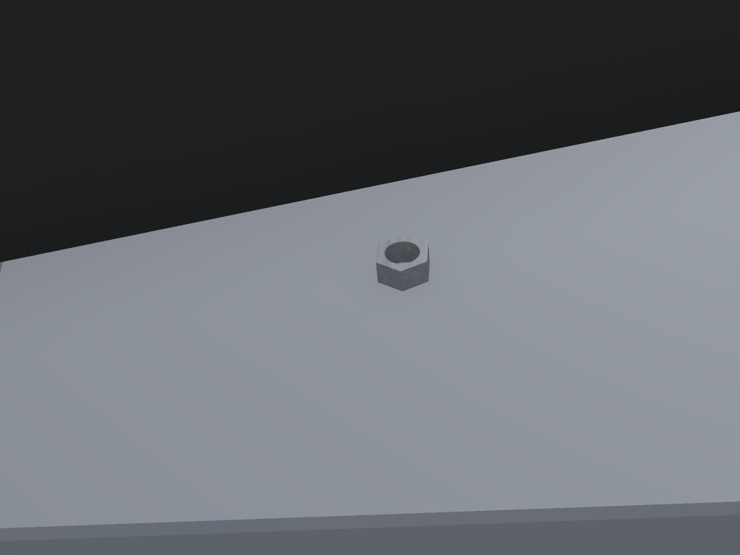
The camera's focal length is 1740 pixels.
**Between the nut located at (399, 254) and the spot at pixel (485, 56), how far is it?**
roughly 57 mm

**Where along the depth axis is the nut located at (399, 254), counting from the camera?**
roughly 443 mm

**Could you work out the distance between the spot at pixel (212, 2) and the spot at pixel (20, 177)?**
roughly 68 mm

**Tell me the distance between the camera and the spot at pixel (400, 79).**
roughly 451 mm

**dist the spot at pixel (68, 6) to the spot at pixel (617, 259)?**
roughly 149 mm

